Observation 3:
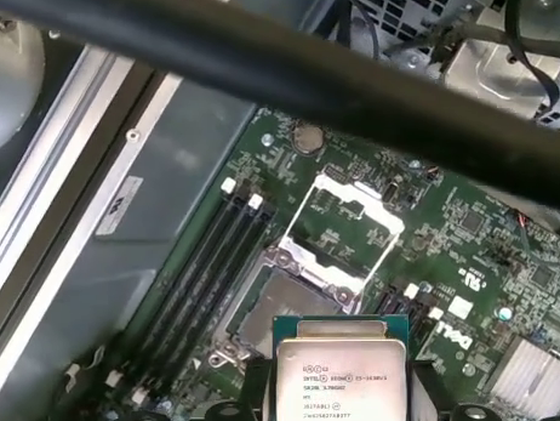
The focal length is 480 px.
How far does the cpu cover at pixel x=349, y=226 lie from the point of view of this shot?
31.9 centimetres, roughly.
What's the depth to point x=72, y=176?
About 17.9 centimetres from the camera.
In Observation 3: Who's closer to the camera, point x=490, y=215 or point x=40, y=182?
point x=490, y=215
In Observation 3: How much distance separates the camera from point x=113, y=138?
Somewhere near 17.9 centimetres.
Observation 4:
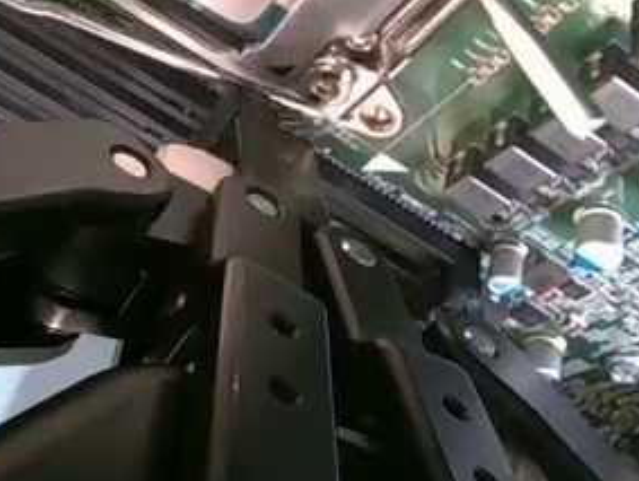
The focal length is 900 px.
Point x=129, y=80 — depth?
Point x=129, y=80 sits about 16.0 centimetres away.
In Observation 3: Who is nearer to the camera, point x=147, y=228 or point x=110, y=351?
Point x=147, y=228 sits closer.
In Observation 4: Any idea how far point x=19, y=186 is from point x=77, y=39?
Roughly 6.7 centimetres in a straight line.
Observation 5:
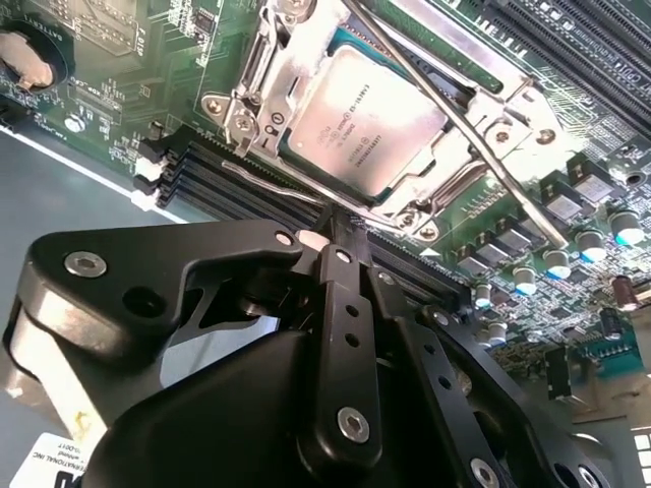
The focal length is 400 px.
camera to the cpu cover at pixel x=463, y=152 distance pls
12.5 centimetres from the camera.
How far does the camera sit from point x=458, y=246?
That's 16.3 centimetres.
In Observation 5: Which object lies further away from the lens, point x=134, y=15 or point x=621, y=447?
Probably point x=621, y=447.
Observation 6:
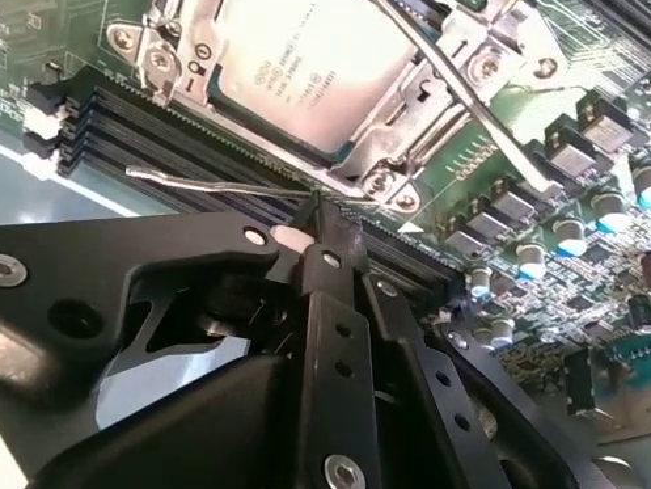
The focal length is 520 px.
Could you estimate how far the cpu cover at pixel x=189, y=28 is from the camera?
12.6 centimetres, roughly.
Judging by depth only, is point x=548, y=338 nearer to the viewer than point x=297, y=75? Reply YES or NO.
NO
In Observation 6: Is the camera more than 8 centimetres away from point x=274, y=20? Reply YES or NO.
YES
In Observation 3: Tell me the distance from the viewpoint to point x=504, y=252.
It's about 31.0 centimetres away.
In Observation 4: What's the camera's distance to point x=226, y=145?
Looks like 14.3 centimetres.
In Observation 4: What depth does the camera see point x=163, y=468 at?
I'd estimate 7.6 centimetres.
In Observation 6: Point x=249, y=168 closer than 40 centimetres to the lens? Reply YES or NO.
YES
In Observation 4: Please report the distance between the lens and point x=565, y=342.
Its depth is about 19.7 centimetres.
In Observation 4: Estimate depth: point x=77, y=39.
It's 15.4 centimetres away.
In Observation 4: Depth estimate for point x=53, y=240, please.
It's about 10.1 centimetres away.
